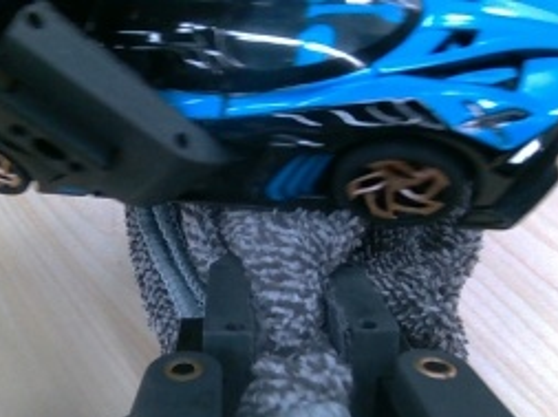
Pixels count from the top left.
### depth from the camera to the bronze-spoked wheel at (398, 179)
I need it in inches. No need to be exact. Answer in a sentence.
The camera sees the bronze-spoked wheel at (398, 179) at a depth of 3 inches.

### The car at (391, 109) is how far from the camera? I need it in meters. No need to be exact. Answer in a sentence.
The estimated depth of the car at (391, 109) from the camera is 0.08 meters.

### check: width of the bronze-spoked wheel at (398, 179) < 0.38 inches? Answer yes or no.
no

